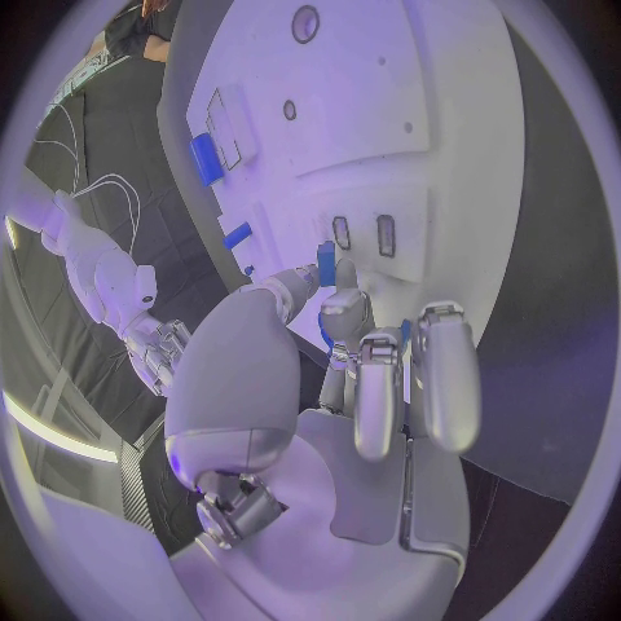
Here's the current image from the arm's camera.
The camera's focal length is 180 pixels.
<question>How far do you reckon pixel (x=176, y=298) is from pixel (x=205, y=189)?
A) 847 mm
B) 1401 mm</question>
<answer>A</answer>
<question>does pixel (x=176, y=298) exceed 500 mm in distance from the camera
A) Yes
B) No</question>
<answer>A</answer>
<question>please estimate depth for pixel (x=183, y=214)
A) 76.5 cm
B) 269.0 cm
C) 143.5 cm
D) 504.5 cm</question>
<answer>A</answer>
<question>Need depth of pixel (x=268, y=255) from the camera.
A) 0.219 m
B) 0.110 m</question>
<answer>A</answer>
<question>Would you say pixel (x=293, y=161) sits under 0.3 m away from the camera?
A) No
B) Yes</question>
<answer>B</answer>
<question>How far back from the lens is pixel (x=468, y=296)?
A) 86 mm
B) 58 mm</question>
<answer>A</answer>
